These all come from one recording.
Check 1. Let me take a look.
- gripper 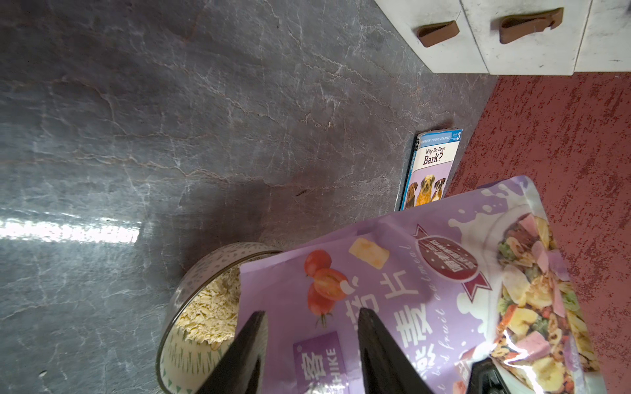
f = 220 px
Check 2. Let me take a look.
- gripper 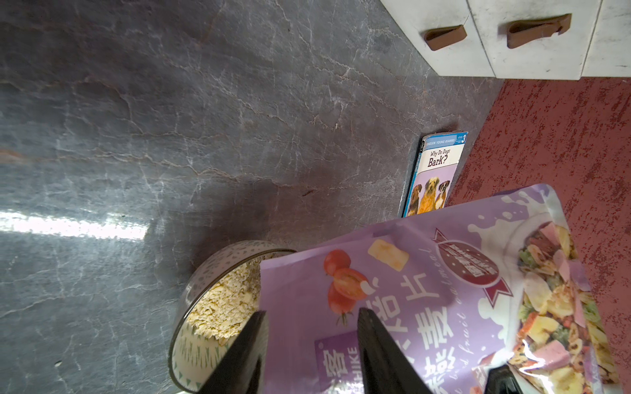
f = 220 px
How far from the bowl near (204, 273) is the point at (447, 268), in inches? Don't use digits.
Six inches
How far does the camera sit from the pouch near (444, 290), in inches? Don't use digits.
Five inches
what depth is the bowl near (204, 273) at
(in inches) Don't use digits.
Six inches
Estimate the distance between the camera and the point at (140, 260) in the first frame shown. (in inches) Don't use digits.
Six inches
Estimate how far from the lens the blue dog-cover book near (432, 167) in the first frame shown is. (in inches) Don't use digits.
Seventeen inches
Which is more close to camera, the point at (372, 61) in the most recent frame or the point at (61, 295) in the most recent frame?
The point at (61, 295) in the most recent frame
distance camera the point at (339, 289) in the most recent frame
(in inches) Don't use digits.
Five inches
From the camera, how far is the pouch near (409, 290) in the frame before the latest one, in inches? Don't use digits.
Five inches
